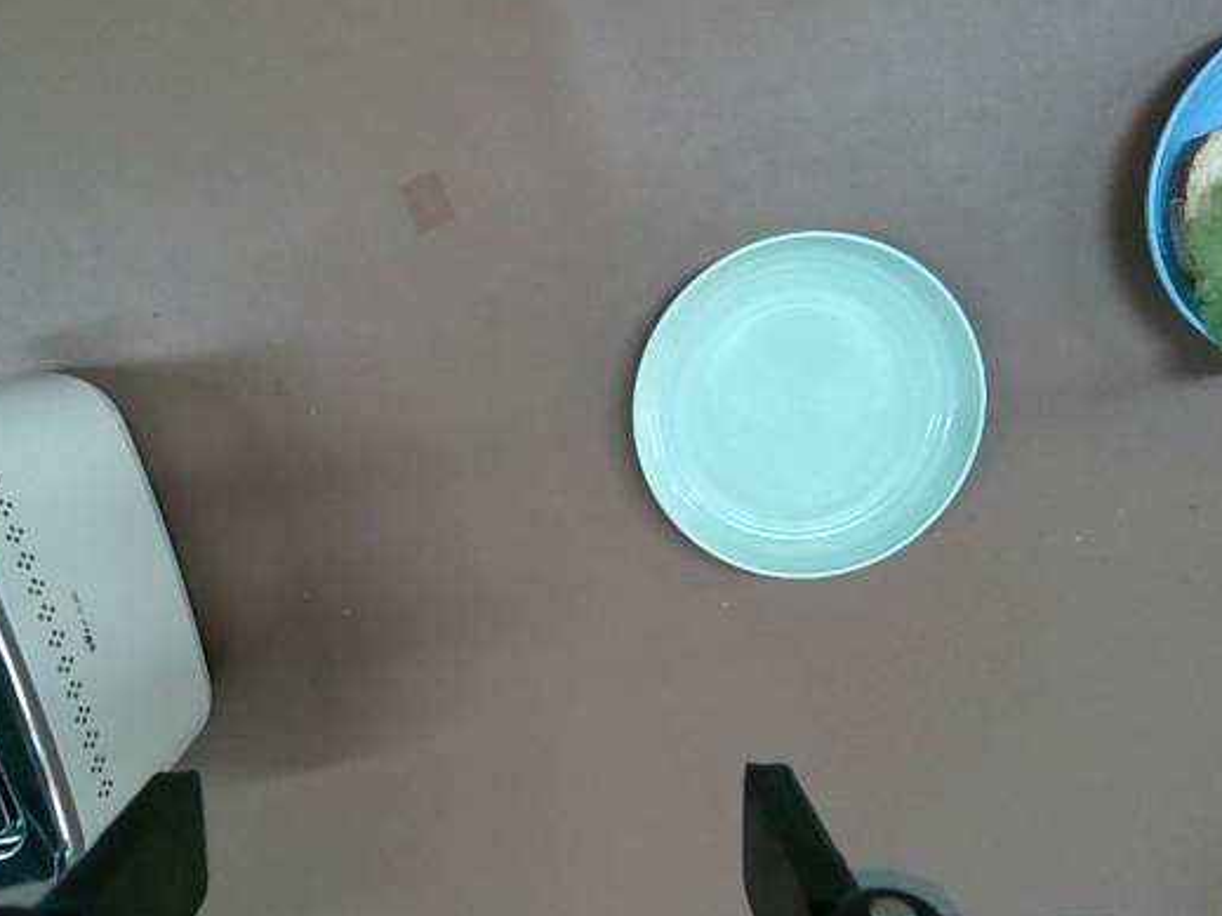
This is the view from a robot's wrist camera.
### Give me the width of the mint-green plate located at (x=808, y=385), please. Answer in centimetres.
19.8 centimetres

